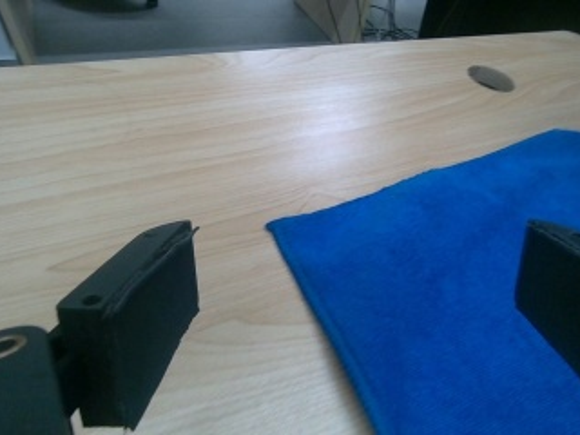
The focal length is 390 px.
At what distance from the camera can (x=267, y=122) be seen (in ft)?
0.922

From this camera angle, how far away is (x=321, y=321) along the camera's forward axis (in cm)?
18.1

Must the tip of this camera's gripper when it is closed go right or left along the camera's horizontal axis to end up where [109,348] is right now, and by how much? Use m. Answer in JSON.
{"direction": "left", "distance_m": 0.045}

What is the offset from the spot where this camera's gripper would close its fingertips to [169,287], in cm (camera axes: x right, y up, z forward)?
(-4.1, -0.7, -3.1)

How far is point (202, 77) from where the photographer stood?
0.308 meters

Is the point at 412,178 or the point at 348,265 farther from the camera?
the point at 412,178

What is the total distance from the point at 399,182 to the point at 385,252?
2.46 inches

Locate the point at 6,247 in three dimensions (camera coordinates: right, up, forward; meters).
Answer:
(-0.132, -0.014, 0.190)

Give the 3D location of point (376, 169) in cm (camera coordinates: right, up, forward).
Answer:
(5.8, 3.2, 26.2)

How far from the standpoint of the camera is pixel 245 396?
159 mm

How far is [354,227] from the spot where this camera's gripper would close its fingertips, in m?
0.108

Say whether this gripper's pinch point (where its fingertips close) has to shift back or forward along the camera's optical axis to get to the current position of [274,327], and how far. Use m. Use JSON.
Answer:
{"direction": "forward", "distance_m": 0.067}

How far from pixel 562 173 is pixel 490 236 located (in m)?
0.111

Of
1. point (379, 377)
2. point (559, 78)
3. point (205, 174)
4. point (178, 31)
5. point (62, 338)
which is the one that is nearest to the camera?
point (62, 338)

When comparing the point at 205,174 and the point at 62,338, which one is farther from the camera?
the point at 205,174

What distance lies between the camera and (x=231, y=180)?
9.38 inches

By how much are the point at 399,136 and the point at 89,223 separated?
0.697 ft

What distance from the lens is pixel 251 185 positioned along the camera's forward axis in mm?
237

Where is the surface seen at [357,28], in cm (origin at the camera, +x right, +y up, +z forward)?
(27.3, 75.7, 155.4)

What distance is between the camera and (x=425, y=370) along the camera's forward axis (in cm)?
17.3

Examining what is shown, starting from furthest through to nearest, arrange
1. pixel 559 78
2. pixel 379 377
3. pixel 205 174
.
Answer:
pixel 559 78 > pixel 205 174 > pixel 379 377

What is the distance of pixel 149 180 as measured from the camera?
0.230m

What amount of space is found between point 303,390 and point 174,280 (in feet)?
0.337

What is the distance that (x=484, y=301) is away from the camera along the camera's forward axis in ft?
0.659

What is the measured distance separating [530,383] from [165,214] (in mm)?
198

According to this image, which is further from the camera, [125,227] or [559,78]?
[559,78]

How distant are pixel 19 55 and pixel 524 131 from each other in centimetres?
135.6
